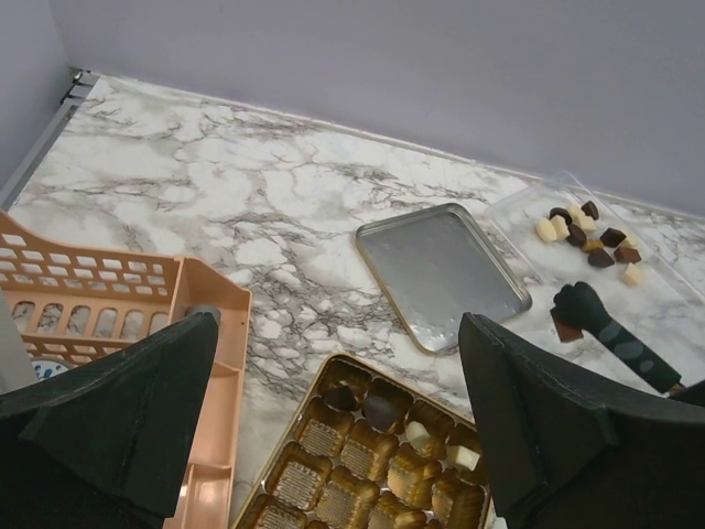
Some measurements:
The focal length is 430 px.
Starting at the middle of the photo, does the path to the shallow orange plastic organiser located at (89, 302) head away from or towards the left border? towards
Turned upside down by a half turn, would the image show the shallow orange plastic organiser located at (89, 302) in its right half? yes
